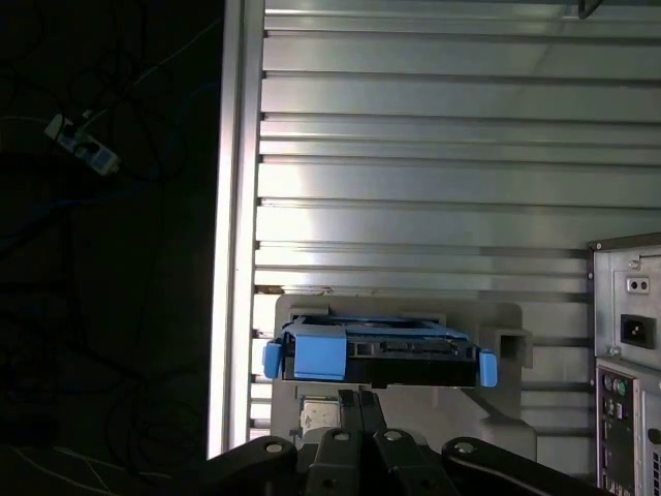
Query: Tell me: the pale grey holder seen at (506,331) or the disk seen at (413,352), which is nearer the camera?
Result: The disk is closest.
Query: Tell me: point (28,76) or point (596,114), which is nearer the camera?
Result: Point (596,114) is closest.
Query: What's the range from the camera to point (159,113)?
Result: I'd say 122.1 centimetres.
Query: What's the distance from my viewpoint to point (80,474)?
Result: Around 117.6 centimetres.
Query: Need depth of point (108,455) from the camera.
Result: Depth: 117.7 centimetres.
